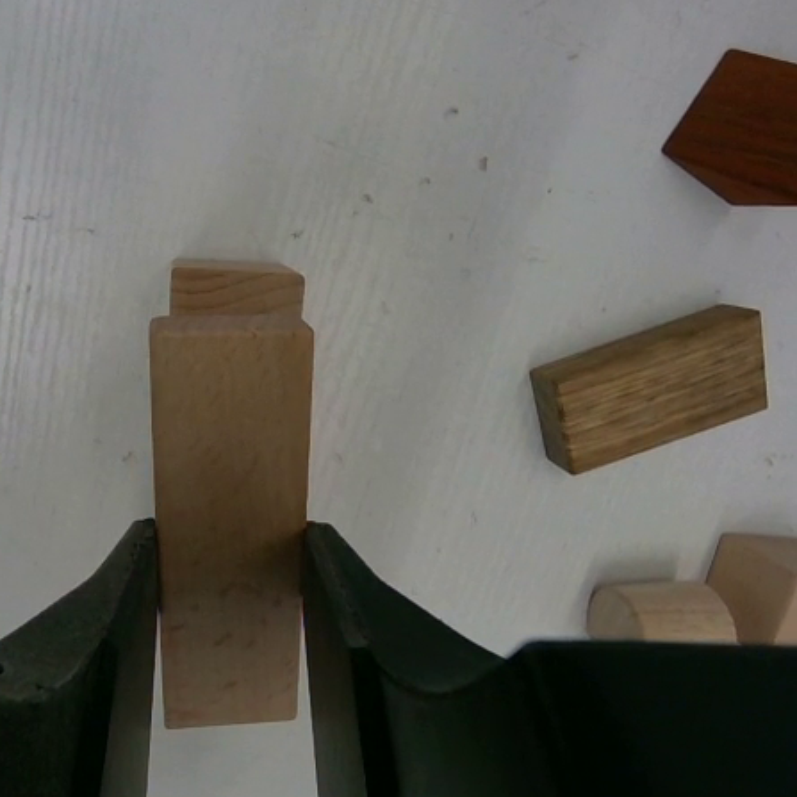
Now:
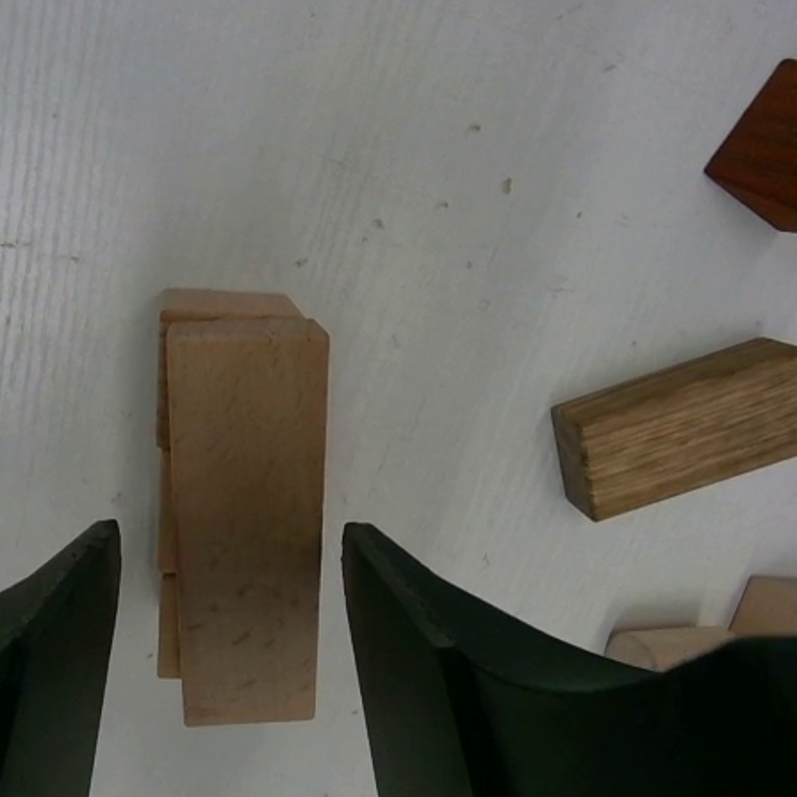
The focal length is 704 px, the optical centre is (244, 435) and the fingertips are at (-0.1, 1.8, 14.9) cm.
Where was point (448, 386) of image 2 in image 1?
[434, 349]
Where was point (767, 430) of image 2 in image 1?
[728, 387]
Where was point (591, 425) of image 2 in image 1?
[565, 382]
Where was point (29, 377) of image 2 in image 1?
[47, 341]
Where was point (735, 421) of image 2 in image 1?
[698, 379]
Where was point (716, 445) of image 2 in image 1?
[682, 401]
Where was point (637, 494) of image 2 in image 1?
[611, 448]
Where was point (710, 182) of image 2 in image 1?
[668, 161]
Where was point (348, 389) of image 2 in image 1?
[342, 352]
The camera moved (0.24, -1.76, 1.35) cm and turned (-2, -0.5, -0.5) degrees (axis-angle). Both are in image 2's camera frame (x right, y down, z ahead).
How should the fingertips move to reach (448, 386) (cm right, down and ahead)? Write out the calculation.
Match in image 1: (434, 349)
Lens distortion: small
Corrected for the turn = (434, 349) rotated by (2, 0.5, 0.5) degrees = (442, 325)
Shift in y = 325 − 386 = -61 px
Pixels from centre = 325 − 435 = -110 px
Depth = (focal length × move down − pixels from centre × move ahead) / shift = (704 × (-1.76) − (-110) × 1.35) / (-61) = (-1239.04 − (-148.5)) / (-61) = -1090.54 / (-61) = 17.9 cm
Right of the camera = (x − centre x) × depth / focal length = (448 − 244) × 17.9 / 704 = 5.2 cm
Down from the camera = (y − centre y) × depth / focal length = (386 − 435) × 17.9 / 704 = -1.2 cm
From the fingertips = (right, down, depth) − fingertips = (5.2, -1.2, 17.9) − (-0.1, 1.8, 14.9) = (5.3, -3.0, 3.0) cm
Is that point where the fingertips would close? no
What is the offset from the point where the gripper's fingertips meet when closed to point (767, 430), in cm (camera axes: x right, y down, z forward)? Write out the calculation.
Match in image 1: (728, 387)
Lens distortion: small
Corrected for the turn = (728, 387) rotated by (2, 0.5, 0.5) degrees = (739, 366)
Shift in y = 366 − 430 = -64 px
Pixels from centre = 366 − 435 = -69 px
Depth = (focal length × move down − pixels from centre × move ahead) / shift = (704 × (-1.76) − (-69) × 1.35) / (-64) = (-1239.04 − (-93.15)) / (-64) = -1145.89 / (-64) = 17.9 cm
Right of the camera ≈ 13.5 cm
Down from the camera ≈ -0.1 cm
From the fingertips = (right, down, depth) − fingertips = (13.5, -0.1, 17.9) − (-0.1, 1.8, 14.9) = (13.6, -1.9, 3.0) cm
Is that point where the fingertips would close? no
